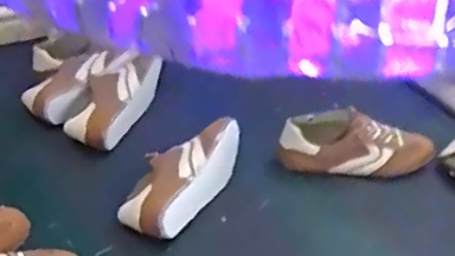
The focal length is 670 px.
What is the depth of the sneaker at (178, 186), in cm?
101.9
